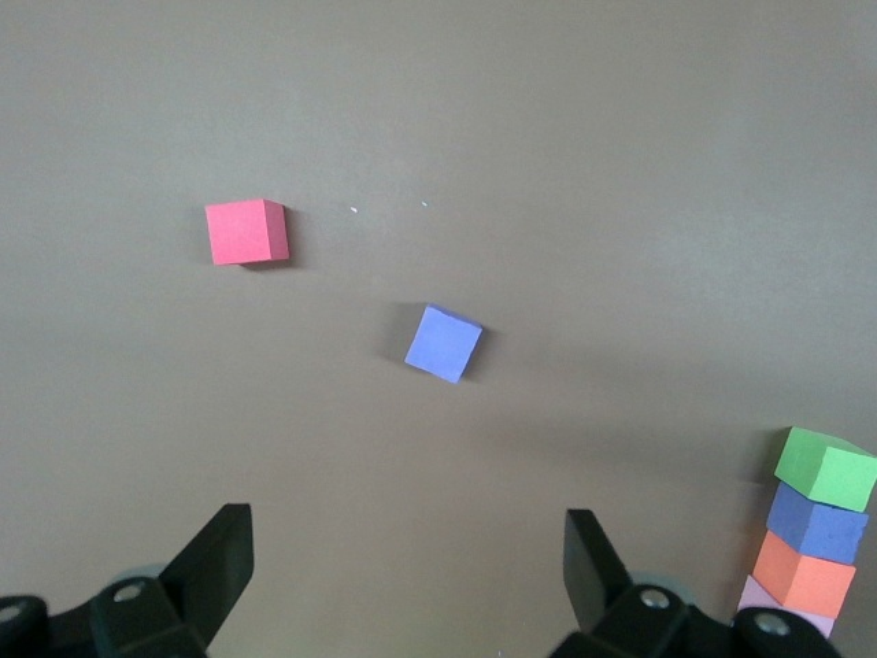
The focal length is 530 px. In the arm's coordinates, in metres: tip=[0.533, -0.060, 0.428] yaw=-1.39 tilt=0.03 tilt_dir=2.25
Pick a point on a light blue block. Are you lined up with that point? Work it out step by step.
Light blue block: pixel (446, 336)
Going straight down, the gripper lands at: (442, 359)
Gap right in the image: about 0.004 m
Gap up in the image: about 0.023 m
Image right, in the arm's axes = (cos(yaw), sin(yaw)) = (cos(-1.39), sin(-1.39)) = (0.180, -0.984)
Image up, in the arm's axes = (-sin(yaw), cos(yaw)) = (0.984, 0.180)
Move = gap right * image right + gap up * image up = 0.004 * (0.180, -0.984) + 0.023 * (0.984, 0.180) = (0.023, 0.000) m
Target = tip + move = (0.533, -0.060) + (0.023, 0.000) = (0.556, -0.060) m
Length of the move = sqrt(0.023^2 + 0.000^2) = 0.023 m
Lined up (within 0.02 m)? 0.023 >= 0.02, so no
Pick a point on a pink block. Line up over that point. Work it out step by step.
Pink block: pixel (248, 229)
Going straight down, the gripper lands at: (442, 359)
Gap right in the image: about -0.188 m
Gap up in the image: about 0.133 m
Image right, in the arm's axes = (cos(yaw), sin(yaw)) = (cos(-1.39), sin(-1.39)) = (0.180, -0.984)
Image up, in the arm's axes = (-sin(yaw), cos(yaw)) = (0.984, 0.180)
Move = gap right * image right + gap up * image up = -0.188 * (0.180, -0.984) + 0.133 * (0.984, 0.180) = (0.097, 0.209) m
Target = tip + move = (0.533, -0.060) + (0.097, 0.209) = (0.630, 0.149) m
Length of the move = sqrt(0.097^2 + 0.209^2) = 0.230 m
Lined up already (within 0.02 m)? 0.230 >= 0.02, so no
